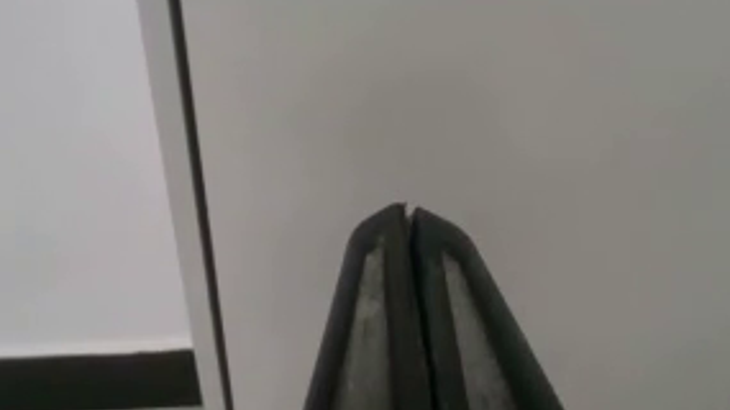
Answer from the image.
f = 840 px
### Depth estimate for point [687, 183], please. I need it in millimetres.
315 mm.

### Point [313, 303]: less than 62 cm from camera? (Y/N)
Y

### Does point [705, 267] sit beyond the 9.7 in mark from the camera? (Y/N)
Y

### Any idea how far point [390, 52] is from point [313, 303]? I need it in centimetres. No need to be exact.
~11 cm

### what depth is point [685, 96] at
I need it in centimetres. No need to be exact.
Somewhere near 29 cm.

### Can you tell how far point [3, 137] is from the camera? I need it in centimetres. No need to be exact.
Looks like 60 cm.

